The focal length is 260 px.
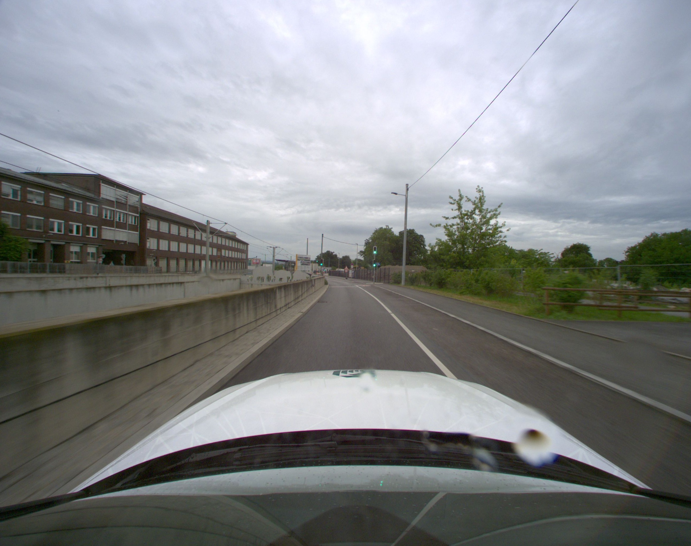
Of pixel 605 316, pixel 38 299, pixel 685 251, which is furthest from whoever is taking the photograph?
pixel 685 251

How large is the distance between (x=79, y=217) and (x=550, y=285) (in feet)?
209

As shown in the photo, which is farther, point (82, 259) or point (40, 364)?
point (82, 259)

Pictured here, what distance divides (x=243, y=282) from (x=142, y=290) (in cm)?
1402

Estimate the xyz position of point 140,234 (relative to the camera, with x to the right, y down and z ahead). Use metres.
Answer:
(-46.50, -8.17, 57.33)

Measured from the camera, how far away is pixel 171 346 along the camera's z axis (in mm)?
3395

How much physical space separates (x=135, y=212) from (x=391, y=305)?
221ft

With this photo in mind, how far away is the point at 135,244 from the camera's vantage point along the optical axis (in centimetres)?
5655

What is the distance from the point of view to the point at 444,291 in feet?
62.8

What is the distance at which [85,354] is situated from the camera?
2276 mm

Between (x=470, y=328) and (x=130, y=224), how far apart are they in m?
70.5

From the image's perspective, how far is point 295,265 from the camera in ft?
186

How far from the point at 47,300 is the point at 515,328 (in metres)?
16.4

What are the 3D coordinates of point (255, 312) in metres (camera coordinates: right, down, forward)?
(-2.37, 1.00, 6.44)

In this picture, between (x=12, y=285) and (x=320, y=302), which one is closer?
(x=320, y=302)

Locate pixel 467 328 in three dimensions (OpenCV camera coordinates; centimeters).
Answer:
(314, 150, 690)

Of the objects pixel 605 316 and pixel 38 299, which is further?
pixel 38 299

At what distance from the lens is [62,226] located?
41089 millimetres

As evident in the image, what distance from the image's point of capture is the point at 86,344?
2300mm

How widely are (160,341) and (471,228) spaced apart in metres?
35.9

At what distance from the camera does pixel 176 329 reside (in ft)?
11.5

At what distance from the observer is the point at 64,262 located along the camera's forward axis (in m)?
41.2

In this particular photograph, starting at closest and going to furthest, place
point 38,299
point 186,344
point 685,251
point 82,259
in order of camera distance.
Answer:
point 186,344 → point 38,299 → point 82,259 → point 685,251
